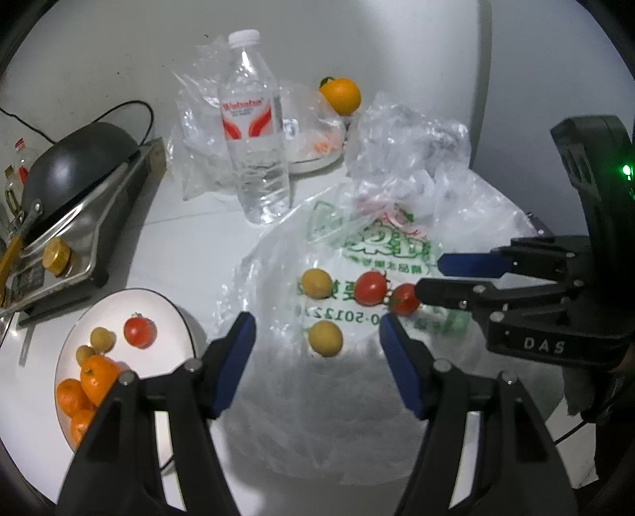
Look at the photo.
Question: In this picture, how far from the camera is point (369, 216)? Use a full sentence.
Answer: The distance from the camera to point (369, 216) is 9.3 inches.

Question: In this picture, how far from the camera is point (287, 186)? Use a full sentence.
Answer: The distance from the camera to point (287, 186) is 11.4 inches.

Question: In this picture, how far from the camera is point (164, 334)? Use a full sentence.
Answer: The distance from the camera to point (164, 334) is 6.8 inches.

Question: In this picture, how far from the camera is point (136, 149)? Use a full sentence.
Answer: The distance from the camera to point (136, 149) is 13.5 inches.

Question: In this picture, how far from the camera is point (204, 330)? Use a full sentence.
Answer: The distance from the camera to point (204, 330) is 7.5 inches.

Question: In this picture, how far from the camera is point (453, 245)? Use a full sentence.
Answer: The distance from the camera to point (453, 245) is 9.6 inches.

